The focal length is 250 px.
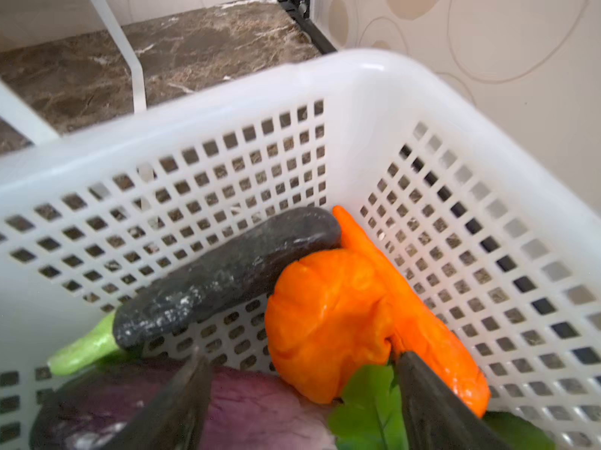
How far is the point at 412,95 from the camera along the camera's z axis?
0.425ft

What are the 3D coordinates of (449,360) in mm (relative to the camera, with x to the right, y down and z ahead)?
(76, 65, 127)

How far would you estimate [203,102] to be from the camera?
0.397 ft

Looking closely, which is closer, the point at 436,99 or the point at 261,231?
the point at 436,99

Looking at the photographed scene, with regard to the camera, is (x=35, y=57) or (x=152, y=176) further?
(x=35, y=57)

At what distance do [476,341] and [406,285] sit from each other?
0.04m

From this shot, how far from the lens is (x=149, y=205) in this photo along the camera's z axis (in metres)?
0.13

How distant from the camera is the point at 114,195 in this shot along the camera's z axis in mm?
122

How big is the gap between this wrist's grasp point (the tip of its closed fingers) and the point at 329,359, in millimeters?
34

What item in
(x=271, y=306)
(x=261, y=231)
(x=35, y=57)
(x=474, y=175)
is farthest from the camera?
(x=35, y=57)

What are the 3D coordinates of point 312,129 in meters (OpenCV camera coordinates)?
(0.007, -0.052, 0.145)

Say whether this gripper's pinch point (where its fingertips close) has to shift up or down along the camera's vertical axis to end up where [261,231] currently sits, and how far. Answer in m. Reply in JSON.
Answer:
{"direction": "up", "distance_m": 0.046}

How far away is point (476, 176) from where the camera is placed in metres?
0.11

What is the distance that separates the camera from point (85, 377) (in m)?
0.12

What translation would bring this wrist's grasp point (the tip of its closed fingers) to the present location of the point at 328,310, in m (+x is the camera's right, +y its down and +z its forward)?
(0.014, -0.010, 0.031)

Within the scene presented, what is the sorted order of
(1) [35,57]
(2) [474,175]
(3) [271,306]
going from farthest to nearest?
(1) [35,57]
(3) [271,306]
(2) [474,175]

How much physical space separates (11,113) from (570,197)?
22.9 centimetres

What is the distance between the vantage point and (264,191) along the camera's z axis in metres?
0.16

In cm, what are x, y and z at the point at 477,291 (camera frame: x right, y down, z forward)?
(9.1, 3.2, 12.8)

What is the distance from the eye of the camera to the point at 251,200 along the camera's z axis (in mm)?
162

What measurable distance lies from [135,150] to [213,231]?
6.0cm

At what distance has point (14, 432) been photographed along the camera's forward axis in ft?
0.36

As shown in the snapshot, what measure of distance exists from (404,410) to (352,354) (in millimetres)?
39

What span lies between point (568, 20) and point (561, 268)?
187mm

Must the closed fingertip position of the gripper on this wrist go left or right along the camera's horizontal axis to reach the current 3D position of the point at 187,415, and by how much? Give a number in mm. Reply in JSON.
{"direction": "left", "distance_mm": 35}

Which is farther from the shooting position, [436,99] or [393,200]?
[393,200]
